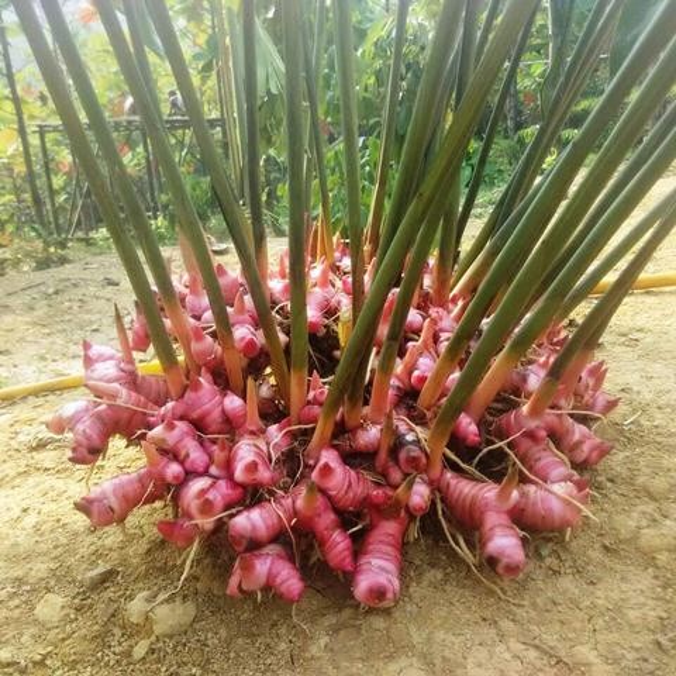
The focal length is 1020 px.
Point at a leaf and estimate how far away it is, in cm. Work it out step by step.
Position in the image: (268, 64)
Edges: (257, 19), (273, 93)
Apparent span = sqrt((273 - 257)^2 + (93 - 19)^2) = 76 px
Physical span ≈ 11.8 cm
Depth = focal length * physical span / apparent span = 1020 * 11.8 / 76 = 158.4 cm
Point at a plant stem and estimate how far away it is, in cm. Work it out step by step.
Position in the image: (317, 133)
Edges: (317, 3), (328, 259)
Apparent span = sqrt((328 - 317)^2 + (259 - 3)^2) = 256 px
Physical span ≈ 31.2 cm
Depth = focal length * physical span / apparent span = 1020 * 31.2 / 256 = 124.3 cm
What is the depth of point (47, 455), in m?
1.43
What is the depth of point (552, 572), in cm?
111.8
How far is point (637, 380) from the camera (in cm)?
143.1
